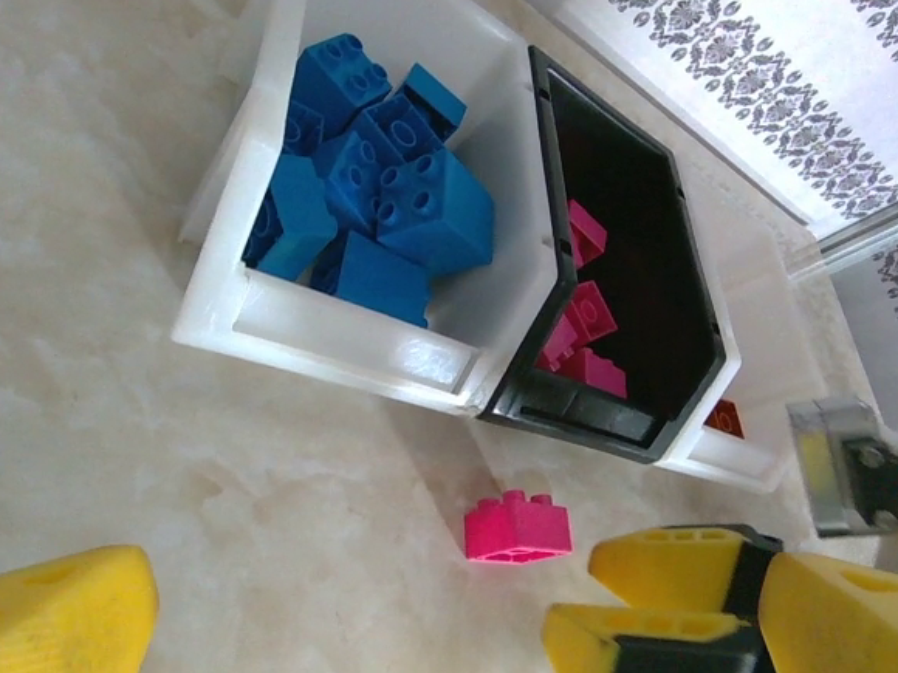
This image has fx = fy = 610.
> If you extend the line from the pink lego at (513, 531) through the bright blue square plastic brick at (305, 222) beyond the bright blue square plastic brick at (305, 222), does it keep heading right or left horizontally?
left
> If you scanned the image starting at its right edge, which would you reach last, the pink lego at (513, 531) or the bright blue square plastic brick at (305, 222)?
the bright blue square plastic brick
